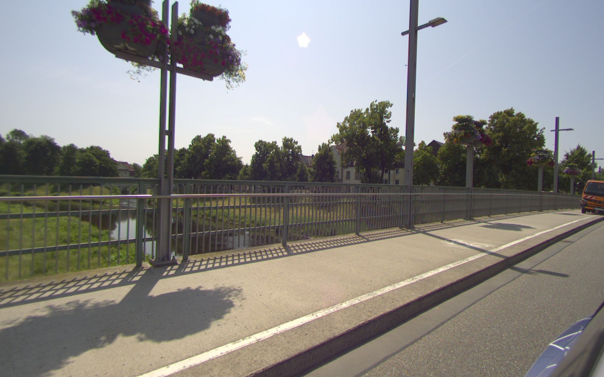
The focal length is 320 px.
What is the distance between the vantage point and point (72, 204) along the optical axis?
13.5 feet

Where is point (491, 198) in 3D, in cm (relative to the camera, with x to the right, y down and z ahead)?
(870, 45, 1491)

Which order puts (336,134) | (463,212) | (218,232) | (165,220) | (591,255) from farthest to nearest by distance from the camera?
1. (336,134)
2. (463,212)
3. (591,255)
4. (218,232)
5. (165,220)

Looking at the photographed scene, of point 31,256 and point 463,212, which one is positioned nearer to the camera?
point 463,212

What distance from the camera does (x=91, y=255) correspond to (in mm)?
27465

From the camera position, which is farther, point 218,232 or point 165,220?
point 218,232

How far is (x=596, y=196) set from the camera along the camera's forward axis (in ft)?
68.6

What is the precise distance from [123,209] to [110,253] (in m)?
27.6

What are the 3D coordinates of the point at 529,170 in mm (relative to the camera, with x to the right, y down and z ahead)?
(36078, -2746, 51395)

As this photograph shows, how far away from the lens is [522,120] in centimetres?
5157

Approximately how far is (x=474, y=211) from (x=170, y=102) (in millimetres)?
12939

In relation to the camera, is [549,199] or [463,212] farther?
[549,199]

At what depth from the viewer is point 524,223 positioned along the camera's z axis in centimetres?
1220

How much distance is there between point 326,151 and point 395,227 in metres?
67.7

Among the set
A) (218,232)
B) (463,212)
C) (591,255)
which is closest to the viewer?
(218,232)

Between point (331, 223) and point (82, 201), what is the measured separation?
4969 millimetres

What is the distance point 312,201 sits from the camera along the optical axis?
7.27 metres

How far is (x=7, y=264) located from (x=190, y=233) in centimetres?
3011

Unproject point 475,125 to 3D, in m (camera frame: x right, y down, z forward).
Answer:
(7.05, -2.47, 13.10)

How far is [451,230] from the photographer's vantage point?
9624 mm

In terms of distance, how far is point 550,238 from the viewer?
28.9 ft

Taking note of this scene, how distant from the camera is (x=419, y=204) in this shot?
10.5 m

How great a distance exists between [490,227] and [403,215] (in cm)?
325
